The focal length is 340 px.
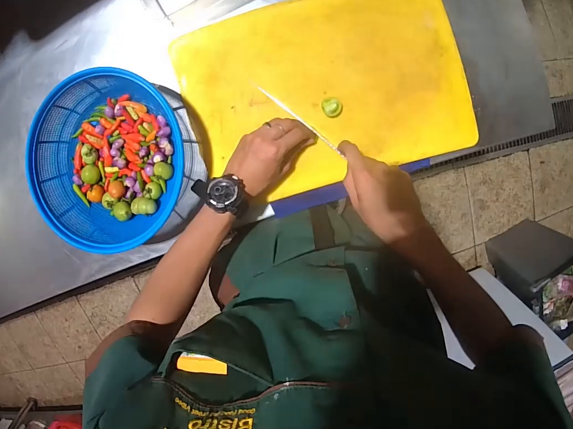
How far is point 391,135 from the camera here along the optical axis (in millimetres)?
502

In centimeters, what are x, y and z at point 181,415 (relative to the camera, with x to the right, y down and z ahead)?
(-8.1, 15.3, 21.7)

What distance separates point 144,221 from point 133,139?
0.433 feet

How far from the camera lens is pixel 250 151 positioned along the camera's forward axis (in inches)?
17.12

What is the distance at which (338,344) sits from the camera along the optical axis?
24.9cm

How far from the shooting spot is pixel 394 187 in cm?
39.0

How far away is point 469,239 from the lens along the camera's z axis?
140.3 centimetres

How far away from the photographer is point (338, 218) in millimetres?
487

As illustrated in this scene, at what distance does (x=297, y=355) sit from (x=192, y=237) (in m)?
0.23

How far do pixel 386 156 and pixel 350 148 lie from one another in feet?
0.39

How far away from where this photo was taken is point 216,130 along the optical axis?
505mm

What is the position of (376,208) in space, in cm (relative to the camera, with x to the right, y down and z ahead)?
(10.7, -0.8, 39.4)

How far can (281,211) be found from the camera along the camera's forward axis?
0.54 meters

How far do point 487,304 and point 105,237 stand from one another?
56.0cm

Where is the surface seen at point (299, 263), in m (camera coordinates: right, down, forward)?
(0.014, 0.053, 0.365)

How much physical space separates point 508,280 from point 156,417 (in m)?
1.48

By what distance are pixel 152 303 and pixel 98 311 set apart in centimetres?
147.9

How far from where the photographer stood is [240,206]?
44.4 cm
